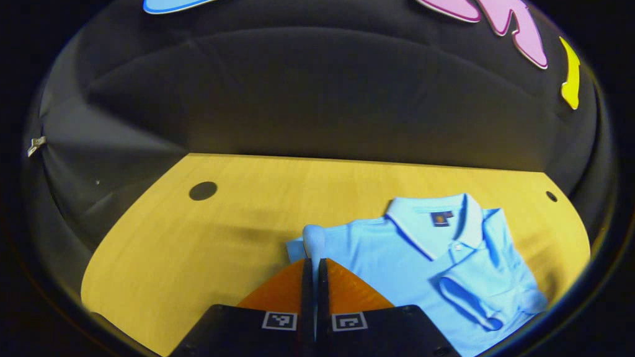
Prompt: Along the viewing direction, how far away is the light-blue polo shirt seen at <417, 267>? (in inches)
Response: 6.9 inches

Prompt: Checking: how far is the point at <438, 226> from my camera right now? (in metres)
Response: 0.221 metres

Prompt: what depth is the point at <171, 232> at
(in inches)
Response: 7.8 inches

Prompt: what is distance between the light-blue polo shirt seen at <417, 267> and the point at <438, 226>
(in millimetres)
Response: 78 millimetres

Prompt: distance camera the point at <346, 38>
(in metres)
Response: 0.187 metres

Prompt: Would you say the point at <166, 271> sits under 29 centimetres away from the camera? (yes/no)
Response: yes

